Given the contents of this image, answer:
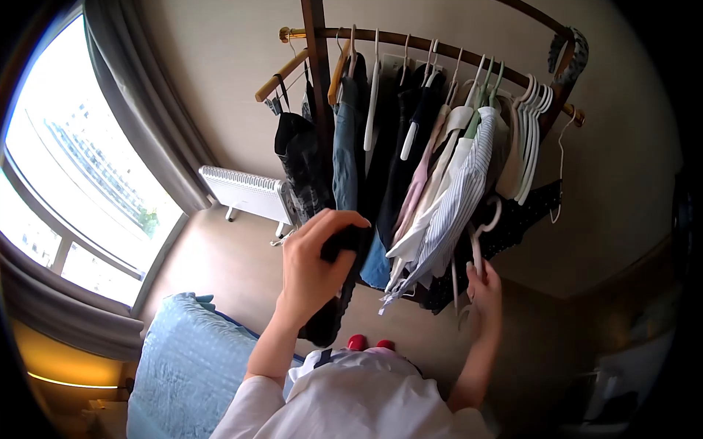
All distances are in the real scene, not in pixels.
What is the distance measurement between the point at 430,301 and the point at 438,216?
88.3 centimetres

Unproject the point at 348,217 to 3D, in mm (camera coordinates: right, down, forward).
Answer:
(-2, -2, 218)

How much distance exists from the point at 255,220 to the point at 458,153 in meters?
1.644

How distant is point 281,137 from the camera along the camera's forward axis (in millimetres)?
579

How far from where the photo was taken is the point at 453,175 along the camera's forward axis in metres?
0.387

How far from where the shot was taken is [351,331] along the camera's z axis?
127.2 cm

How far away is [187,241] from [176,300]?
94.7 cm

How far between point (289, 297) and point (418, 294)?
114.5cm

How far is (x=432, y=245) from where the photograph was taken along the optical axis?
0.464 metres

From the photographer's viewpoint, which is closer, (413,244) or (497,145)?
(497,145)

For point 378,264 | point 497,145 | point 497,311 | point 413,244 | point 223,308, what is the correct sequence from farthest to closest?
point 223,308 → point 378,264 → point 413,244 → point 497,145 → point 497,311

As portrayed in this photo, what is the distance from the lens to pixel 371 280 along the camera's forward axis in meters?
0.905

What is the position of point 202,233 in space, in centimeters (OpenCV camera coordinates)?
(-125.2, 11.3, 162.2)

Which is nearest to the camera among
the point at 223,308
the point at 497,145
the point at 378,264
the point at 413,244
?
the point at 497,145

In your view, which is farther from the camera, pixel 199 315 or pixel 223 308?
pixel 223 308

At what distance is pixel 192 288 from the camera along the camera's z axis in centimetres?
139.5

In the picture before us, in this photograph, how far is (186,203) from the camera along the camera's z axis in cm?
155.7

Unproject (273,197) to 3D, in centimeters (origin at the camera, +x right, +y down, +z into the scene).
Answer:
(-47.8, -13.8, 134.3)

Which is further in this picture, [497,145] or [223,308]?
[223,308]

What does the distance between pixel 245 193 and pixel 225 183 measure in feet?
0.566

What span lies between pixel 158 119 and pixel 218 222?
3.286ft

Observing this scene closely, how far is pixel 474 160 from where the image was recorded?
322 mm

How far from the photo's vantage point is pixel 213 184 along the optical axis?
4.744ft
